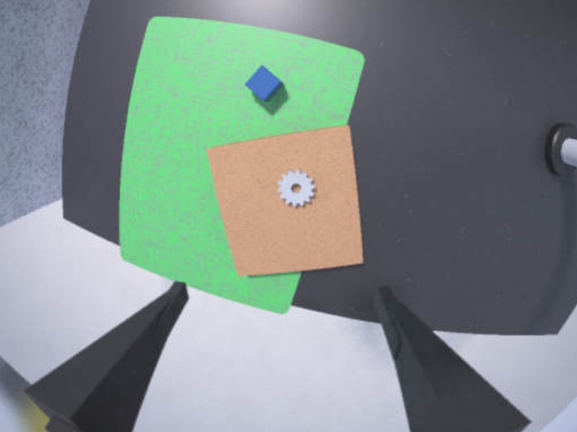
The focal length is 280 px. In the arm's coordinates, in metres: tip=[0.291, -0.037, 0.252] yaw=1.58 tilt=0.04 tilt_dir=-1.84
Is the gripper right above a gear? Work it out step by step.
Gear: at (291, 192)
Spot straight below the gripper: (300, 183)
Offset right in the image ≈ -0.011 m
Offset up in the image ≈ -0.008 m
Image right, in the arm's axes = (cos(yaw), sin(yaw)) = (cos(1.58), sin(1.58)) = (-0.009, 1.000)
Image up, in the arm's axes = (-sin(yaw), cos(yaw)) = (-1.000, -0.009)
Move = offset right * image right + offset up * image up = -0.011 * (-0.009, 1.000) + (-0.008) * (-1.000, -0.009) = (0.008, -0.011) m
New position = tip + move = (0.291, -0.037) + (0.008, -0.011) = (0.299, -0.048) m
Length of the move = sqrt(0.008^2 + (-0.011)^2) = 0.014 m
Lined up (within 0.02 m)? 0.014 < 0.02, so yes
